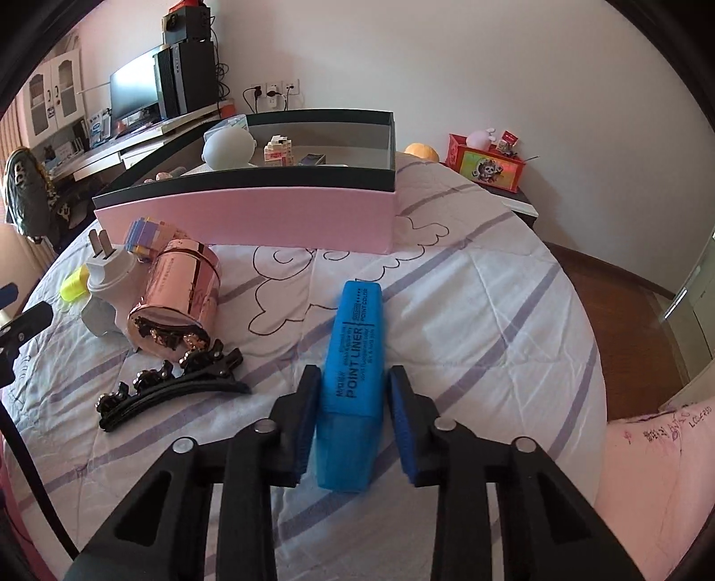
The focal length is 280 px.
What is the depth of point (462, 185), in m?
0.264
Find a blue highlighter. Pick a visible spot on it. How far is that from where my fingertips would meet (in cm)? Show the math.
Where the fingertips would meet: at (354, 382), depth ≈ 12.9 cm
Blue highlighter: at (348, 428), depth ≈ 9.4 cm
Ahead = object depth - fingertip depth = 9.4 - 12.9 = -3.5 cm
Right of the fingertips ≈ -0.2 cm
Down from the fingertips ≈ 0.8 cm
Distance = √(ahead² + right² + down²) = √((-3.5)² + (-0.2)² + 0.8²) = 3.6 cm
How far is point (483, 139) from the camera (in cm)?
92.2
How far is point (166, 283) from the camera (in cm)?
11.1
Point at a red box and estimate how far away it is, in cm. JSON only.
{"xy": [490, 168], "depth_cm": 97.0}
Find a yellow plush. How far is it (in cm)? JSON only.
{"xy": [418, 150], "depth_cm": 93.7}
